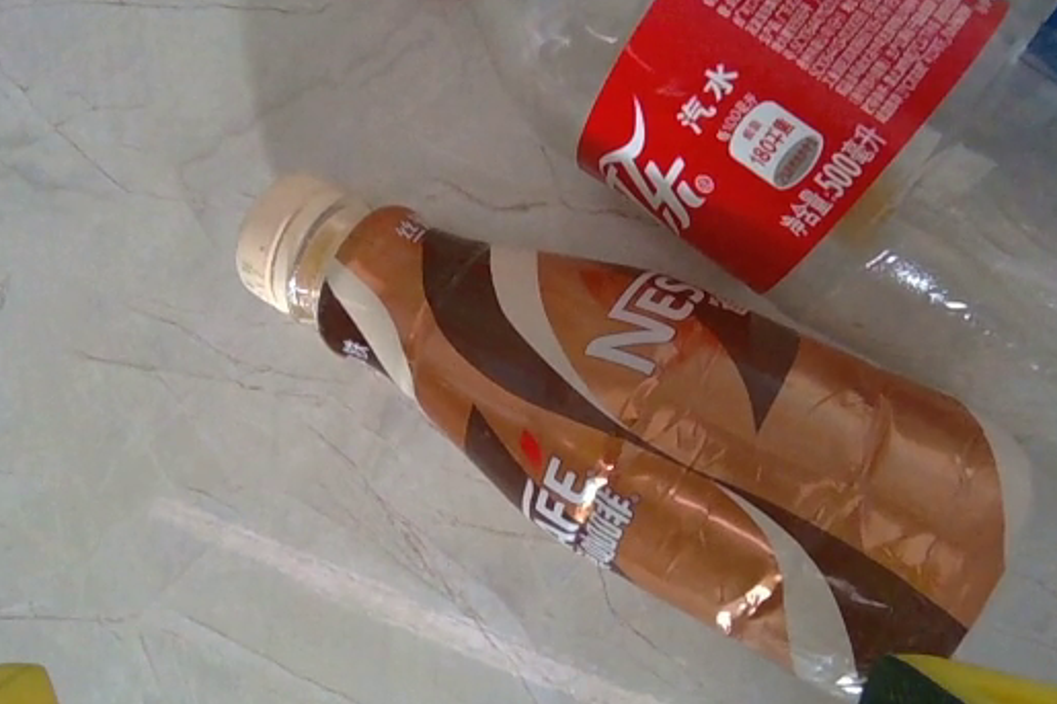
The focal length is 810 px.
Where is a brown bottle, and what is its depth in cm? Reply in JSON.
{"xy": [809, 499], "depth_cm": 13.3}
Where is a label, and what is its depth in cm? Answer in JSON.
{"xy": [805, 42], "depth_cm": 12.4}
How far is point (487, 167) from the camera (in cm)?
20.0
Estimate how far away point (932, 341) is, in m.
0.14
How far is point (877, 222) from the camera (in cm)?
13.0
